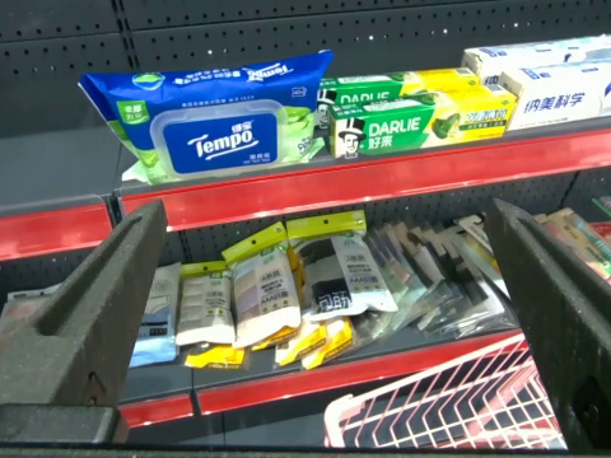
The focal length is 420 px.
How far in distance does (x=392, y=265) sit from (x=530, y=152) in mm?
484

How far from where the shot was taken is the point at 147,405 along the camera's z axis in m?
0.729

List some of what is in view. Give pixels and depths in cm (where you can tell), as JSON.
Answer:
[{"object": "cart", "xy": [444, 395]}, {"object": "wet wipes", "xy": [209, 121], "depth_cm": 36.0}]

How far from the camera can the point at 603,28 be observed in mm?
783

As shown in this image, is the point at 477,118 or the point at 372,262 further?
the point at 372,262

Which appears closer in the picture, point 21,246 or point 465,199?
point 21,246

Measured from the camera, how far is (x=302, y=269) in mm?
867

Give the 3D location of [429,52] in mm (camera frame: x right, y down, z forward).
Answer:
(197, -280, 670)

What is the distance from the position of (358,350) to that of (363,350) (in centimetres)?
1.4

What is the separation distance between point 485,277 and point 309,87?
0.896 meters

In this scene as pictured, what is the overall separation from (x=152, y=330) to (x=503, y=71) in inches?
26.39

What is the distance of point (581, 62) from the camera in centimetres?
52.7

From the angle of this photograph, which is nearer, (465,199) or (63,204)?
(63,204)

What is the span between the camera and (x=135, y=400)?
2.347 feet

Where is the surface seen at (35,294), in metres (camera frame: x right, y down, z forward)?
(-0.519, 0.126, 0.784)

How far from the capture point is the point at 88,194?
1.317 ft

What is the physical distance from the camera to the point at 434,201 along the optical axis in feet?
3.353

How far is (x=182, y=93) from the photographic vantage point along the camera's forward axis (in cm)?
34.0
